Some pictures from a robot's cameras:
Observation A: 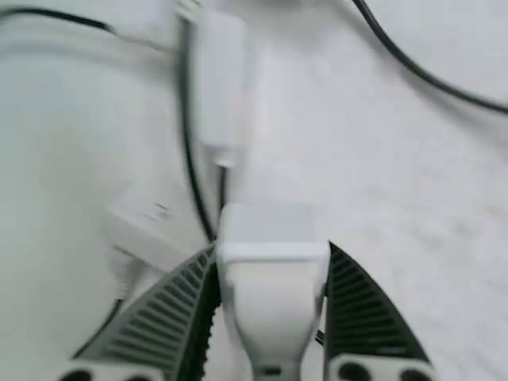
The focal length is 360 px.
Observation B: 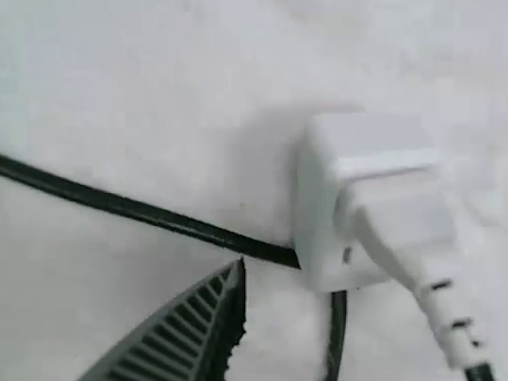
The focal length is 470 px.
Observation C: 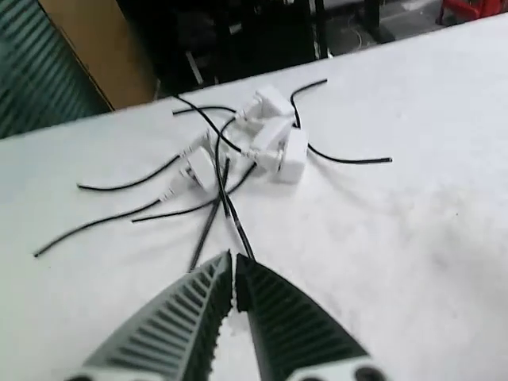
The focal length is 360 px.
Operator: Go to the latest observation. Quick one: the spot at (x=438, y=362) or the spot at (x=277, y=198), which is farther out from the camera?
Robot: the spot at (x=277, y=198)
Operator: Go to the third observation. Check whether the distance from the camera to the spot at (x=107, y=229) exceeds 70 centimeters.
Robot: no
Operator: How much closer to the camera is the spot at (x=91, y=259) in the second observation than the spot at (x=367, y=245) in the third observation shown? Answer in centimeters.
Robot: 11.9 centimeters
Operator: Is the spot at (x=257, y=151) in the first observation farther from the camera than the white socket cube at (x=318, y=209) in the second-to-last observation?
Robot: yes
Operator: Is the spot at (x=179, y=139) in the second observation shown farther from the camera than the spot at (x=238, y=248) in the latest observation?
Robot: no
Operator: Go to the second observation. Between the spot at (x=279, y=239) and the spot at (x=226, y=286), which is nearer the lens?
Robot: the spot at (x=226, y=286)
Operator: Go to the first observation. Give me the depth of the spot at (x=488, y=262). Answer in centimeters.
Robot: 16.6 centimeters
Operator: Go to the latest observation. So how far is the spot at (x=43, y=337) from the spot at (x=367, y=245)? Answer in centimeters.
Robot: 25.3 centimeters
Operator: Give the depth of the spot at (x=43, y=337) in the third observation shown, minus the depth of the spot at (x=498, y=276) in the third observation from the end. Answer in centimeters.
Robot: 10.6 centimeters
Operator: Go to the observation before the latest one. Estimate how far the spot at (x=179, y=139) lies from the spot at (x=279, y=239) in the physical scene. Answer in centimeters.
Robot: 4.8 centimeters
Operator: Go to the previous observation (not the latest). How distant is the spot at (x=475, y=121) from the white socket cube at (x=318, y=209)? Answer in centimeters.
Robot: 6.0 centimeters
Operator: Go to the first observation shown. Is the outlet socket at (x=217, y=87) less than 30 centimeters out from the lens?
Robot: yes
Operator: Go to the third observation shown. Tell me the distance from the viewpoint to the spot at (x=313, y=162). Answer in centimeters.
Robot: 32.3 centimeters
